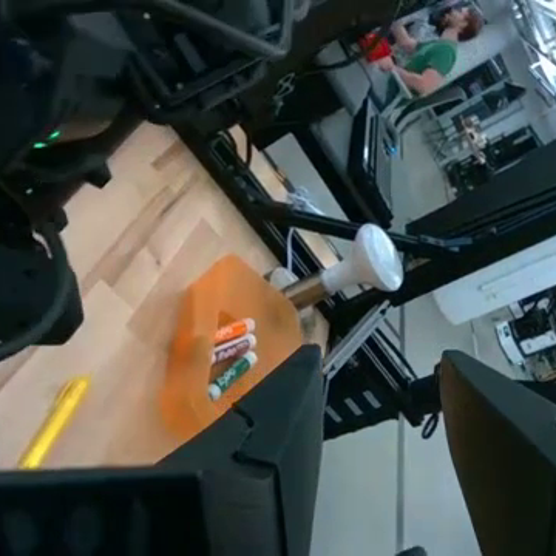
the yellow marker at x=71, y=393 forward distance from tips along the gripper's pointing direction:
0.22 m
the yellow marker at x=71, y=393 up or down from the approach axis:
down
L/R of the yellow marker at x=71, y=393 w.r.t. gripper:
left
